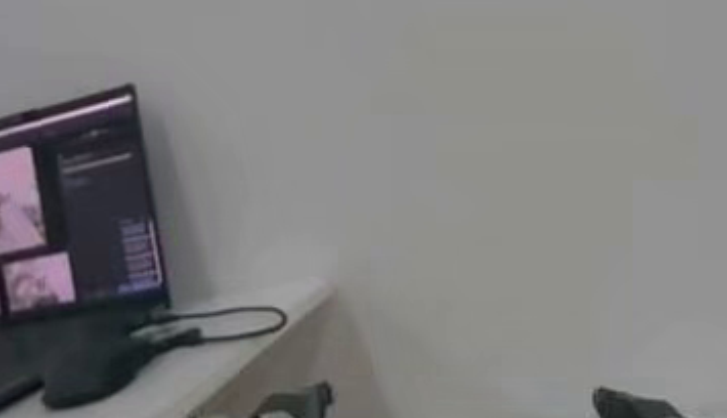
the laptop seen at (27, 220)–the spot at pixel (621, 177) distance = 685 mm
distance between the spot at pixel (553, 226) and the spot at pixel (183, 74) = 449 mm
distance the spot at pixel (318, 244) to the spot at pixel (181, 414) = 309 mm
